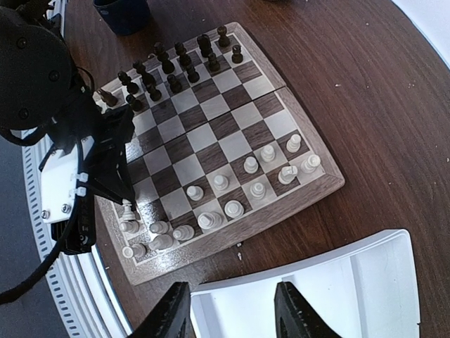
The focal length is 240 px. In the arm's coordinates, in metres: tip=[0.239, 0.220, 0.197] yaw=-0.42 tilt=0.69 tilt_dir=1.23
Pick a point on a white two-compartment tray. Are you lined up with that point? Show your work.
White two-compartment tray: pixel (360, 285)
Where the gripper would land if lowered straight down: (243, 254)
Gap right in the picture ~ 0.149 m
Gap up in the picture ~ -0.053 m
Picture right, in the arm's axes = (cos(yaw), sin(yaw)) = (cos(-0.42), sin(-0.42)) = (0.913, -0.408)
Picture up, in the arm's axes = (-sin(yaw), cos(yaw)) = (0.408, 0.913)
Move = gap right * picture right + gap up * picture up = 0.149 * (0.913, -0.408) + (-0.053) * (0.408, 0.913) = (0.114, -0.109) m
Target = tip + move = (0.239, 0.220) + (0.114, -0.109) = (0.353, 0.111) m
Length of the move = sqrt(0.114**2 + (-0.109)**2) = 0.158 m
Lined up (within 0.02 m)? 0.158 >= 0.02, so no
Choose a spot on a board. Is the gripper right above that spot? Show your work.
Board: pixel (197, 134)
Where the gripper would land if lowered straight down: (243, 254)
Gap right in the picture ~ -0.050 m
Gap up in the picture ~ 0.144 m
Picture right, in the arm's axes = (cos(yaw), sin(yaw)) = (cos(-0.42), sin(-0.42)) = (0.913, -0.408)
Picture up, in the arm's axes = (-sin(yaw), cos(yaw)) = (0.408, 0.913)
Move = gap right * picture right + gap up * picture up = -0.050 * (0.913, -0.408) + 0.144 * (0.408, 0.913) = (0.013, 0.152) m
Target = tip + move = (0.239, 0.220) + (0.013, 0.152) = (0.252, 0.372) m
Length of the move = sqrt(0.013**2 + 0.152**2) = 0.153 m
Lined up (within 0.02 m)? 0.153 >= 0.02, so no
